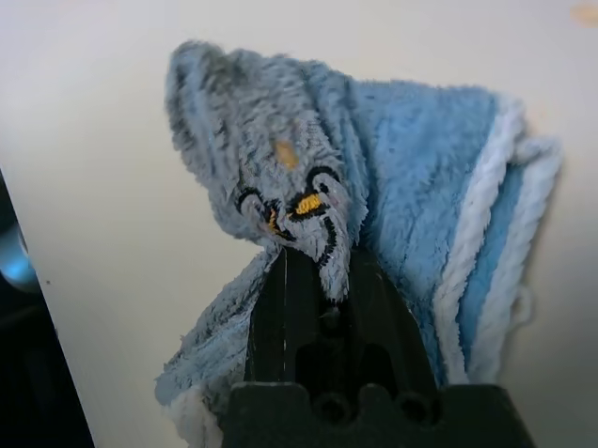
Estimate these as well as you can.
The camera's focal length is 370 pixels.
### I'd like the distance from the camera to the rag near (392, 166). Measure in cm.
The depth is 11.8 cm.

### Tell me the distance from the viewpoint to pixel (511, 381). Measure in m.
The depth is 0.122 m.

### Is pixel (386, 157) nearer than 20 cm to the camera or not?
yep

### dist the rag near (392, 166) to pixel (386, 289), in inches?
Best guess: 1.7 in.

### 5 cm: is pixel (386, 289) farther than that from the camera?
yep

